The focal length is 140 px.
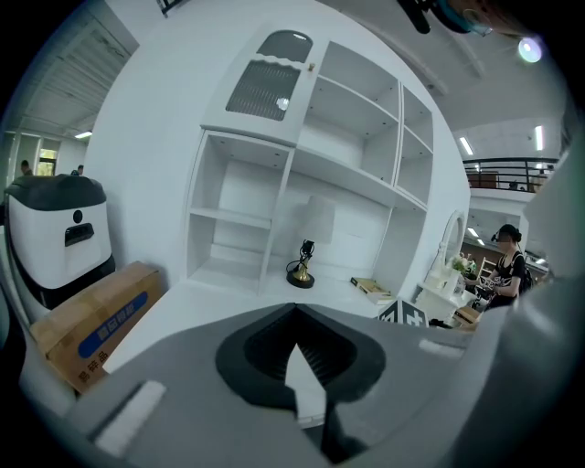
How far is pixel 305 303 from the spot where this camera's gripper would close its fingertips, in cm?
42.2

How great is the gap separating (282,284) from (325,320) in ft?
1.68

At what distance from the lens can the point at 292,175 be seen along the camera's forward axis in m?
0.62

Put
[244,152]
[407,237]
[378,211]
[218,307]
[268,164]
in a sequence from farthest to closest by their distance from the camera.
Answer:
[378,211] > [407,237] > [268,164] > [244,152] > [218,307]

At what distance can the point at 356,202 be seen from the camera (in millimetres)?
709

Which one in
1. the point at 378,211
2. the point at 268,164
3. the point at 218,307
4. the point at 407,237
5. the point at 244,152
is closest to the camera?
the point at 218,307

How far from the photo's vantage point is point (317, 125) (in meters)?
0.57

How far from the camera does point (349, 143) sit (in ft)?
2.04

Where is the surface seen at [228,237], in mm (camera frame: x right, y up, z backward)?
(-318, -5, -629)

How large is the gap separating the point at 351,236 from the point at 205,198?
2.378 feet

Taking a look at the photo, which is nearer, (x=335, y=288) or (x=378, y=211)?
(x=335, y=288)

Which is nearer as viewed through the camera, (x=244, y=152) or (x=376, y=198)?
(x=244, y=152)

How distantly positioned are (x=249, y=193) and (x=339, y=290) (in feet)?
2.08

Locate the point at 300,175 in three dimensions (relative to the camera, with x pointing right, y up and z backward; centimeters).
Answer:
(3.0, 29.3, -62.6)

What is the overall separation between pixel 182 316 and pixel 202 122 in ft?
1.77

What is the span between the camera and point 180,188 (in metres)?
0.53

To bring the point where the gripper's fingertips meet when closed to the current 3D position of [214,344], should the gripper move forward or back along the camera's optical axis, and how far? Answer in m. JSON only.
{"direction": "back", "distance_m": 0.067}

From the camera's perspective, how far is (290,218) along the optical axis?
2.176 feet

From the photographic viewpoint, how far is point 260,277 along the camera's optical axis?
17.38 inches

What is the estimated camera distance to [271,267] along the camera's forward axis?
0.68m

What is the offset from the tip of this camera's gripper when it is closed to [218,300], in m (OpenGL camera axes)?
(-0.241, -0.146, -0.266)

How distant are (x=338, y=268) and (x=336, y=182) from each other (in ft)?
1.52

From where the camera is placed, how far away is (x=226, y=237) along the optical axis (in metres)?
0.63

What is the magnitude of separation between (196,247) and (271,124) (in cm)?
47.5

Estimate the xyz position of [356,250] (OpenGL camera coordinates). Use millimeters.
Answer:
(371, -87, -772)

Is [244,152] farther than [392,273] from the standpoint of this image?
No

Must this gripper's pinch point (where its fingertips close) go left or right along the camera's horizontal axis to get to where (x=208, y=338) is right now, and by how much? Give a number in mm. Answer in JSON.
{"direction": "left", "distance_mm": 45}
